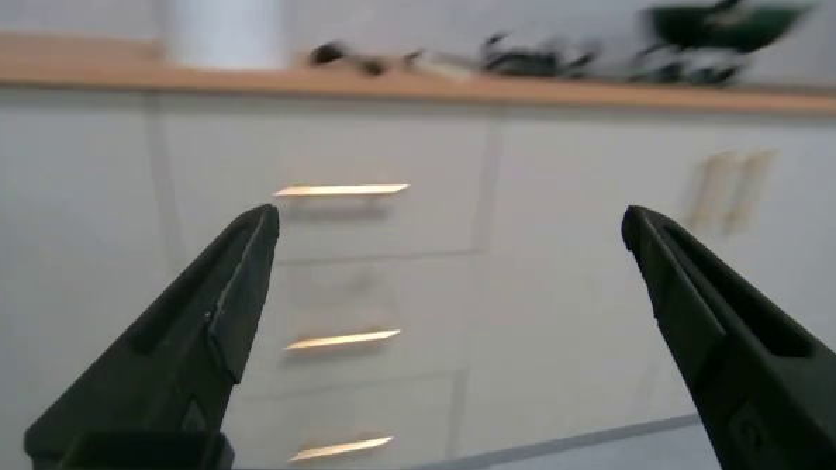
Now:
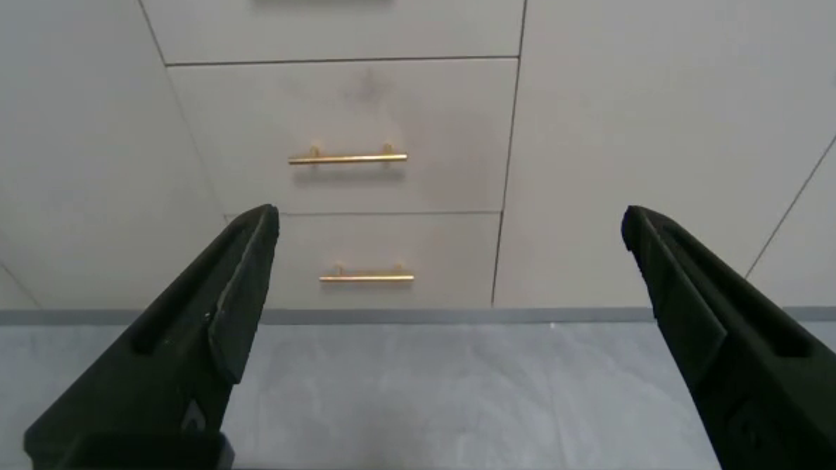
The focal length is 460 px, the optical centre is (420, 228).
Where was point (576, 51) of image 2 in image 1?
[516, 245]
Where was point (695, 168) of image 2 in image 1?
[597, 318]
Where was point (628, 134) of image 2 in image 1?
[551, 298]
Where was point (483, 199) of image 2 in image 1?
[446, 360]
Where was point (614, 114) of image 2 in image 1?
[542, 285]
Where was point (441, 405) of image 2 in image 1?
out of view
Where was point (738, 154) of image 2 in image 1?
[622, 305]
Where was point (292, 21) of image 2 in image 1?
[307, 233]
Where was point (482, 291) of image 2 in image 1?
[439, 445]
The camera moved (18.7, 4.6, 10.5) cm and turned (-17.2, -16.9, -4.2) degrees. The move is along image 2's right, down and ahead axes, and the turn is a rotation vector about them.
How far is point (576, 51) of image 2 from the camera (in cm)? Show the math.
In image 1: (516, 245)
Lens distortion: small
Without the rotation = (516, 245) rotated by (17.2, 16.9, 4.2) degrees = (683, 110)
Parallax in x = 683 - 576 = 107 px
Pixels from centre = 683 - 420 = 263 px
Depth = (focal length * move right - pixels from centre * move ahead) / parallax = (460 * 18.7 - 263 * 10.5) / 107 = (8602 - 2761.5) / 107 = 5840.5 / 107 = 54.6 cm
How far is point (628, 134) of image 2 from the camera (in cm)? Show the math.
In image 1: (551, 298)
Lens distortion: small
Without the rotation = (551, 298) rotated by (17.2, 16.9, 4.2) degrees = (715, 174)
Parallax in x = 715 - 628 = 87 px
Pixels from centre = 715 - 420 = 295 px
Depth = (focal length * move right - pixels from centre * move ahead) / parallax = (460 * 18.7 - 295 * 10.5) / 87 = (8602 - 3097.5) / 87 = 5504.5 / 87 = 63.3 cm
